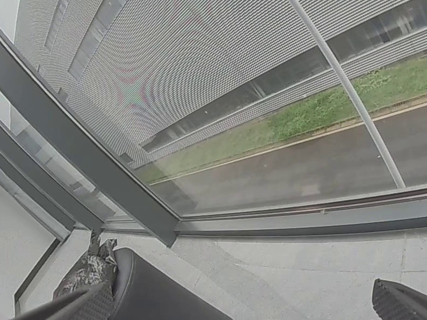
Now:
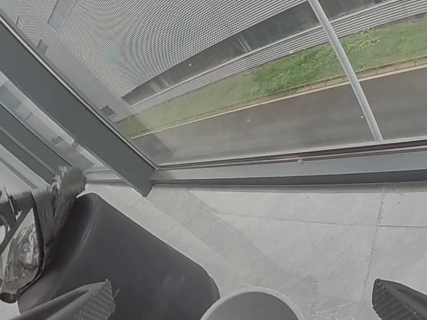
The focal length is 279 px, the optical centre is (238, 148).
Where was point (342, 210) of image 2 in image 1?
[366, 258]
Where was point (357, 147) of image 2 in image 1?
[378, 196]
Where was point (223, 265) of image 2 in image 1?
[251, 316]
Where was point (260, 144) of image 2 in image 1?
[284, 196]
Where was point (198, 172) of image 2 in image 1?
[223, 224]
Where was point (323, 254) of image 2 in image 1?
[350, 302]
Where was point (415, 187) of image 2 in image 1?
out of view
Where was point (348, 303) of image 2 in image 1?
out of view
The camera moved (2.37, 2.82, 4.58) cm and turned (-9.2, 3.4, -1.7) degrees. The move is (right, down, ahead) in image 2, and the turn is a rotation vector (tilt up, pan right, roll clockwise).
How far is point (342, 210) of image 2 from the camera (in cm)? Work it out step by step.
Match in image 1: (366, 258)
Lens distortion: too large to triangulate
Depth by eye ≈ 69.3 cm
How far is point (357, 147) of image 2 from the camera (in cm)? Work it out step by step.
Match in image 1: (378, 196)
Lens distortion: too large to triangulate
Depth by eye ≈ 72.7 cm
